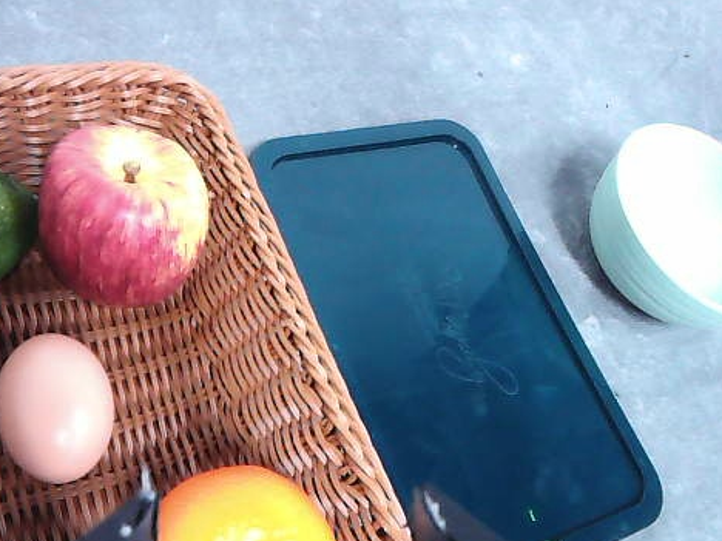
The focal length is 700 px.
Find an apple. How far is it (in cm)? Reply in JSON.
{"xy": [124, 191], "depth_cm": 27.5}
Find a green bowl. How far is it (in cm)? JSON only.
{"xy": [679, 204], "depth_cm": 51.2}
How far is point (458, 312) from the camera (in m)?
0.402
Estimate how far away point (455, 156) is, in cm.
45.4
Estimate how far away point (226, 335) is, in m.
0.326
